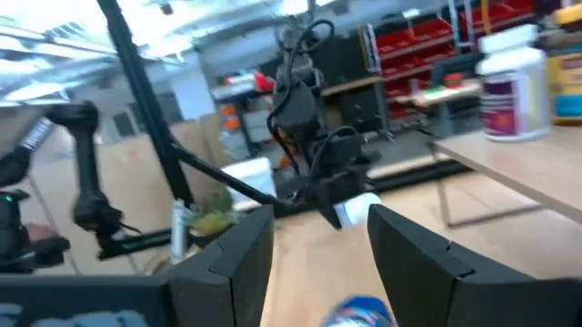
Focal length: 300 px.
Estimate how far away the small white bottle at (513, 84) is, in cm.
35.9
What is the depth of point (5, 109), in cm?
421.1
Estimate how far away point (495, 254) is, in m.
0.389
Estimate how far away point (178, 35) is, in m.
4.544
